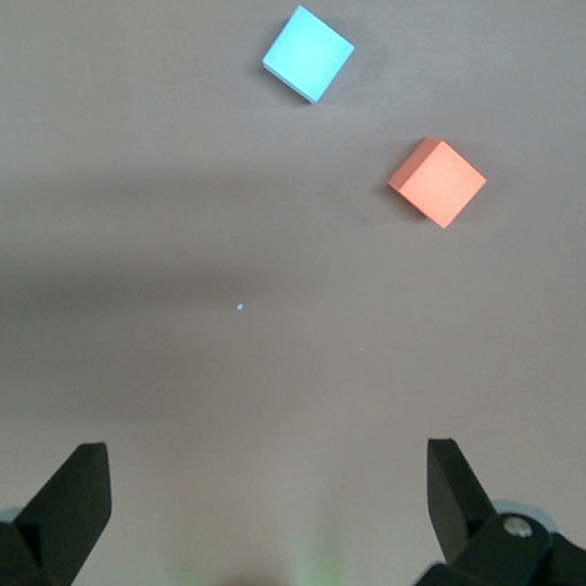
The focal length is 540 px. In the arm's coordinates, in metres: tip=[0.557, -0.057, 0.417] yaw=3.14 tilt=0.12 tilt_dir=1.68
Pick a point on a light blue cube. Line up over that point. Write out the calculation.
Light blue cube: pixel (309, 52)
Spot straight below the gripper: (284, 218)
Offset right in the picture ≈ 0.026 m
Offset up in the picture ≈ 0.160 m
Picture right, in the arm's axes = (cos(yaw), sin(yaw)) = (cos(3.14), sin(3.14)) = (-1.000, 0.002)
Picture up, in the arm's axes = (-sin(yaw), cos(yaw)) = (-0.002, -1.000)
Move = offset right × picture right + offset up × picture up = 0.026 × (-1.000, 0.002) + 0.160 × (-0.002, -1.000) = (-0.026, -0.160) m
Target = tip + move = (0.557, -0.057) + (-0.026, -0.160) = (0.531, -0.217) m
Length of the move = √((-0.026)² + (-0.160)²) = 0.162 m
Lined up to begin with (within 0.02 m)? 0.162 ≥ 0.02, so no
